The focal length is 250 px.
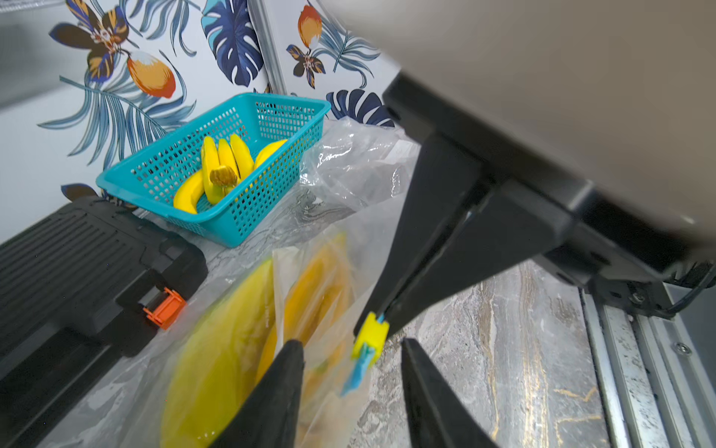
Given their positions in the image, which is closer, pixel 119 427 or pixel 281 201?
pixel 119 427

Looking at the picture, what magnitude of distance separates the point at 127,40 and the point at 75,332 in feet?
1.542

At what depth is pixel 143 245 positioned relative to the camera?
0.318 meters

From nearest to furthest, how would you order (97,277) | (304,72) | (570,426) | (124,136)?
(570,426) → (97,277) → (124,136) → (304,72)

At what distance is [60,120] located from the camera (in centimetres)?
39.4

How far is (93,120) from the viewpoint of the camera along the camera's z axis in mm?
433

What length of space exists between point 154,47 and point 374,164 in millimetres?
495

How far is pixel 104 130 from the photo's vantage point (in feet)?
1.475

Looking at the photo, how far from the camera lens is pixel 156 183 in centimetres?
46.6

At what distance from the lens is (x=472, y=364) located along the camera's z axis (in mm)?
270

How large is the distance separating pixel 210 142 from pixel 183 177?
0.292 ft

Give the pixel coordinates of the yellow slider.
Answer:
(370, 337)

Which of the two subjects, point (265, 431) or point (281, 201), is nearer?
point (265, 431)

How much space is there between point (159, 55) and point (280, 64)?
321 mm

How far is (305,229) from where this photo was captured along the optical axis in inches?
16.70

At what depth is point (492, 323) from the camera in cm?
29.6

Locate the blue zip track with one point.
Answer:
(358, 372)

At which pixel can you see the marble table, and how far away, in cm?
(503, 349), 27.7 cm

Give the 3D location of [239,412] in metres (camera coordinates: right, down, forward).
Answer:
(-0.029, 0.048, 0.063)

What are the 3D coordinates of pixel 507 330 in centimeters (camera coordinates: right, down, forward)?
(17.9, 12.9, 29.0)
